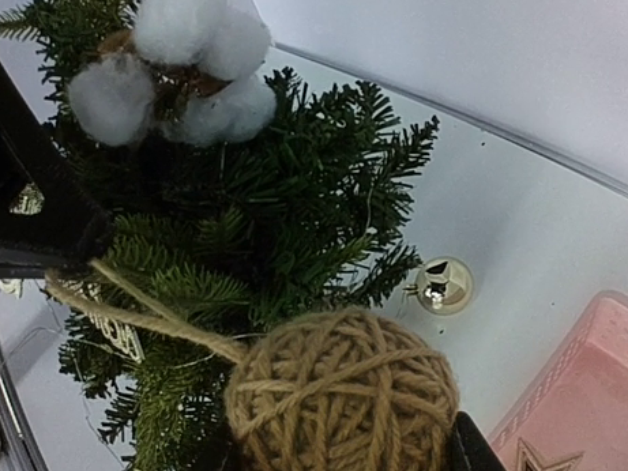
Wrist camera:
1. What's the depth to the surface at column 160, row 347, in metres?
0.181 metres
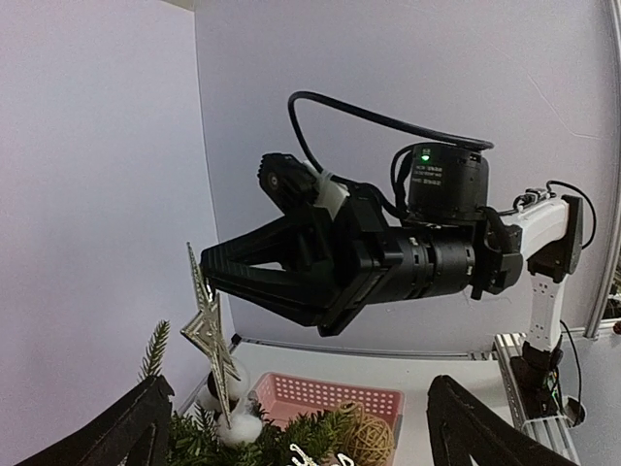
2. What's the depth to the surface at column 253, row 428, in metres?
0.204 metres
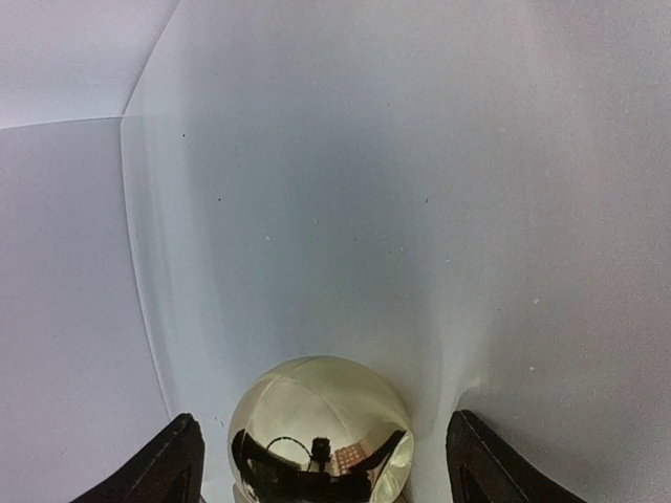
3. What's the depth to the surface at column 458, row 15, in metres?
0.072 metres
